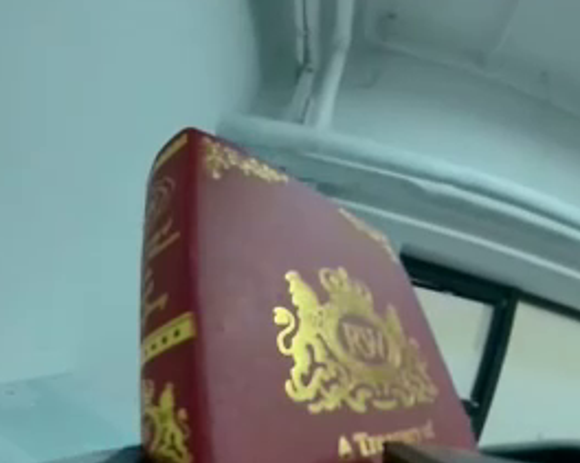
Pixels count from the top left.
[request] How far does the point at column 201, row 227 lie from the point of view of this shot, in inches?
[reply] 4.3 in
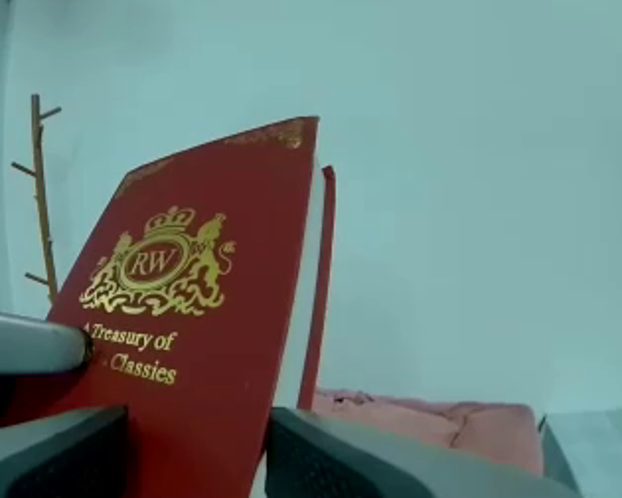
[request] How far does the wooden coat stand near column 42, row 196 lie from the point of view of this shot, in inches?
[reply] 29.5 in
